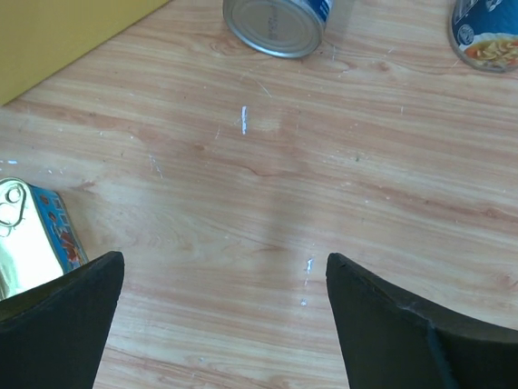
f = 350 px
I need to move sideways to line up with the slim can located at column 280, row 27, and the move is 4.0 cm right.
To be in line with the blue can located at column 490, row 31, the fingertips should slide 20.5 cm right.
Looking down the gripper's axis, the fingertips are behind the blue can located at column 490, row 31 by 20.8 cm.
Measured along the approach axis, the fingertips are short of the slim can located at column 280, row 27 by 21.7 cm.
